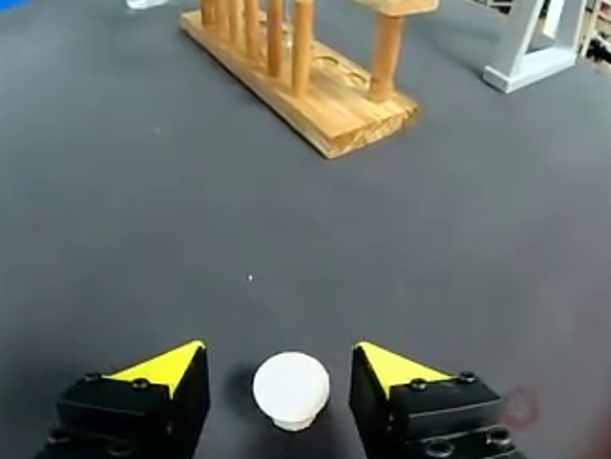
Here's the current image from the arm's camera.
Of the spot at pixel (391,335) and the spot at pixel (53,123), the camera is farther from the spot at pixel (53,123).
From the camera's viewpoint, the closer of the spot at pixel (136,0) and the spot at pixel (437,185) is the spot at pixel (437,185).
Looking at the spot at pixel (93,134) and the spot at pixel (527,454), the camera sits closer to the spot at pixel (527,454).
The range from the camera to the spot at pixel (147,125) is 0.228m.
